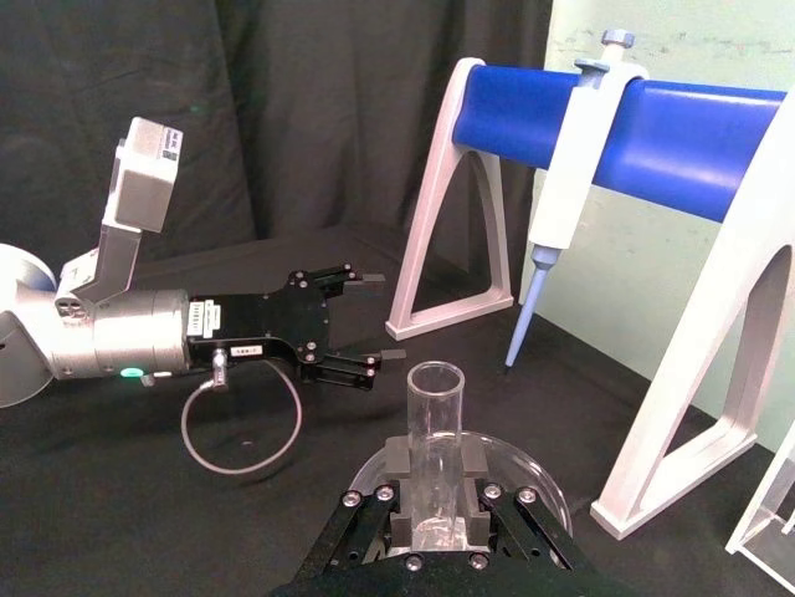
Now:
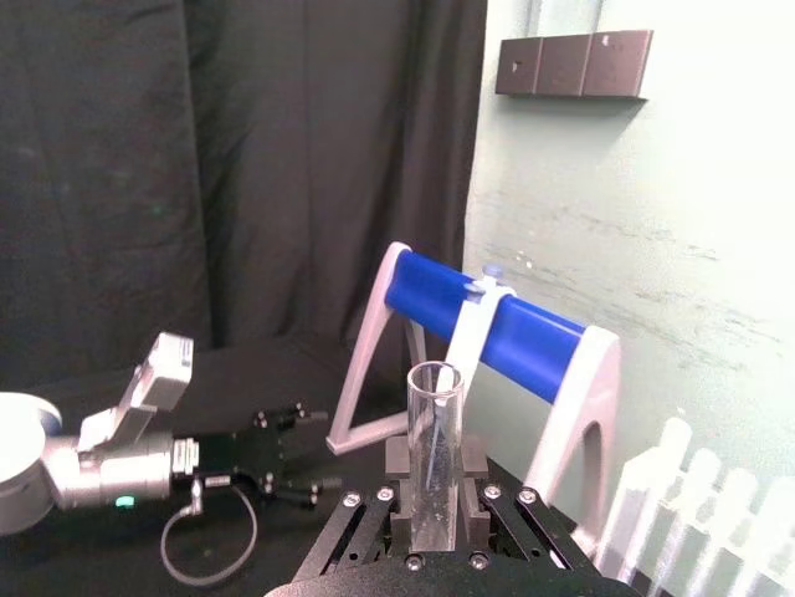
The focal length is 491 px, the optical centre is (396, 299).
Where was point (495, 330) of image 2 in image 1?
[616, 134]
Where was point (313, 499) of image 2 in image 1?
[369, 372]
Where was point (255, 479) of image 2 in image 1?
[293, 348]
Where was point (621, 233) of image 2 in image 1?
[768, 51]
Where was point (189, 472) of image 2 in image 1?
[208, 336]
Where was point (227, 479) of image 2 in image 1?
[259, 350]
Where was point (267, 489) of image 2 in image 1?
[309, 359]
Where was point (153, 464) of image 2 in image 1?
[160, 325]
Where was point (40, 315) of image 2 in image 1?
[60, 197]
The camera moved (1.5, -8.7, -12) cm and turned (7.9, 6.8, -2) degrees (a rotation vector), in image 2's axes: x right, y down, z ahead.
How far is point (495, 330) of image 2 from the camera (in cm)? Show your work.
Same point in image 1: (616, 134)
Lens distortion: small
Corrected for the turn = (616, 134) rotated by (-7.9, -6.8, 2) degrees = (547, 218)
Disparity in y = 218 − 330 = -112 px
Pixels from centre = 218 − 299 = -81 px
Depth = (focal length × move down − pixels from centre × move ahead) ÷ disparity = (491 × (-8.7) − (-81) × (-12)) ÷ (-112) = (-4271.7 − 972) ÷ (-112) = -5243.7 ÷ (-112) = 46.8 cm
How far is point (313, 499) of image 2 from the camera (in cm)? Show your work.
Same point in image 1: (369, 372)
Lens distortion: small
Corrected for the turn = (369, 372) rotated by (-7.9, -6.8, 2) degrees = (304, 443)
Disparity in y = 443 − 499 = -56 px
Pixels from centre = 443 − 299 = 144 px
Depth = (focal length × move down − pixels from centre × move ahead) ÷ disparity = (491 × (-8.7) − 144 × (-12)) ÷ (-56) = (-4271.7 − (-1728)) ÷ (-56) = -2543.7 ÷ (-56) = 45.4 cm
